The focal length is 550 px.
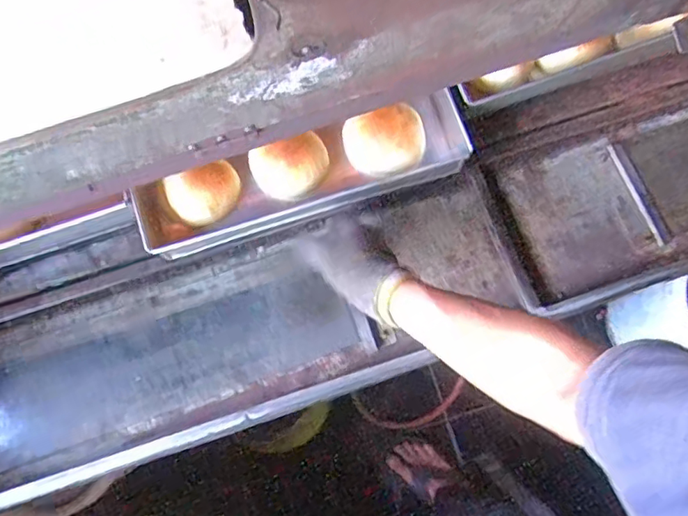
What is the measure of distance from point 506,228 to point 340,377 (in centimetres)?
29.2

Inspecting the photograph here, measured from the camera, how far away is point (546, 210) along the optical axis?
29.45 inches

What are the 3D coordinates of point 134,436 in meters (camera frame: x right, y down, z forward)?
(-0.265, 0.225, 0.694)

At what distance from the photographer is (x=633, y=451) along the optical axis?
0.967 ft

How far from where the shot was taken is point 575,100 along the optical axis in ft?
2.44

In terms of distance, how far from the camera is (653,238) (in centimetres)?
72.9

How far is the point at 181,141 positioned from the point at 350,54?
15.2cm

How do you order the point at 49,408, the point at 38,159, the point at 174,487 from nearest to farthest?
the point at 38,159 → the point at 49,408 → the point at 174,487

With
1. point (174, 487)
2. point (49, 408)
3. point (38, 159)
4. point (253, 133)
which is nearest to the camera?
point (38, 159)

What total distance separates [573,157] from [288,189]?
1.279ft

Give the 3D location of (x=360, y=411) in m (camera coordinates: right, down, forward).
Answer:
(0.039, 0.363, 1.304)

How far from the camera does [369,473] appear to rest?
50.05 inches

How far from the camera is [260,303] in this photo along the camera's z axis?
0.72 m

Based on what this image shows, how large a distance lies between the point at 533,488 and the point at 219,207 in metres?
0.54

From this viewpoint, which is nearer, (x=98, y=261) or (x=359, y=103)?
(x=359, y=103)

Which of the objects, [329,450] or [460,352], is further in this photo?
[329,450]

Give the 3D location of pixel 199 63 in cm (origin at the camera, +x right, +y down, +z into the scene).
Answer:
(-9.3, -12.4, 35.1)

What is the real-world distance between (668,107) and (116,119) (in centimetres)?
74.3

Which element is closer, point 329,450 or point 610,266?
point 610,266

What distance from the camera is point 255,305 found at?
71.9 cm

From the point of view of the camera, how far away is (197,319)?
2.342 ft

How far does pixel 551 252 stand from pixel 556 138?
0.16 metres

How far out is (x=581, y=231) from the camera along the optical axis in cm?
74.0
